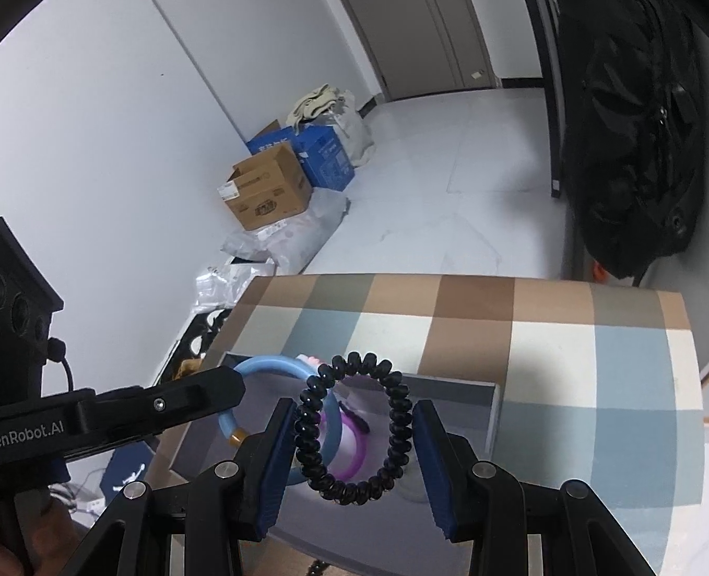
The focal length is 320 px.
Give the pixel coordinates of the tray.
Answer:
[492,411]

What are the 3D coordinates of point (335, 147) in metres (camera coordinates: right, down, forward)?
(-0.081, -0.599, 1.277)

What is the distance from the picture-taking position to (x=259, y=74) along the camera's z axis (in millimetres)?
1228

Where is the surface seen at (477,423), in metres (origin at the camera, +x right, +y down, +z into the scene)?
(0.071, 0.076, 0.163)

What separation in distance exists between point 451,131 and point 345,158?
0.58 metres

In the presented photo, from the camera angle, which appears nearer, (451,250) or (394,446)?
(394,446)

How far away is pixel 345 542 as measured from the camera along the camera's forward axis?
148 mm

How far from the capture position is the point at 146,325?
2.924 feet

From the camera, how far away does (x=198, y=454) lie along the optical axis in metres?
0.18

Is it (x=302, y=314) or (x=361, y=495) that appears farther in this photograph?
(x=302, y=314)

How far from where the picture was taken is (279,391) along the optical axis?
0.770ft

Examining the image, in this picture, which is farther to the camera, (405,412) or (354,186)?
(354,186)

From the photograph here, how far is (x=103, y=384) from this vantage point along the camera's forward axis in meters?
0.74

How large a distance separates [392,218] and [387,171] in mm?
380

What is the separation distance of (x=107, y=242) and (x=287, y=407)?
100.1 cm

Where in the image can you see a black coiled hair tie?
(396, 422)

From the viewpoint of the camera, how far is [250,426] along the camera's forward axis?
228 millimetres

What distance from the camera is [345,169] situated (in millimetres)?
1360

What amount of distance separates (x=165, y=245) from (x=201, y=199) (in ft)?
0.73
